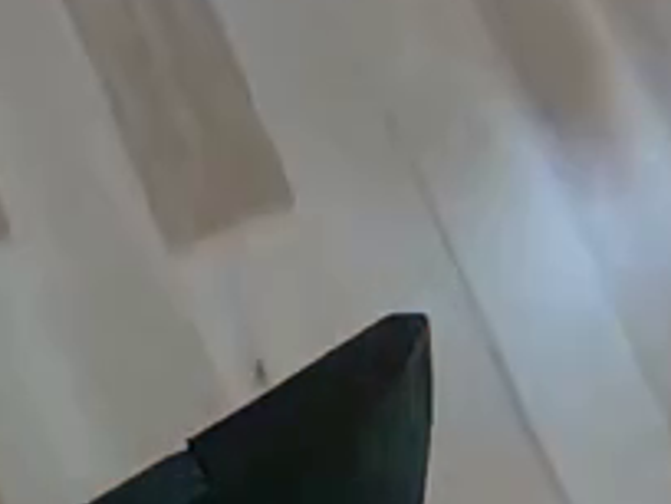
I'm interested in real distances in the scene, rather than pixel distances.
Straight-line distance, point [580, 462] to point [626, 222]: 8.7cm.
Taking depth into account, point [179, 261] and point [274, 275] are 3.2cm apart.
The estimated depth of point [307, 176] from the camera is 38.8cm.
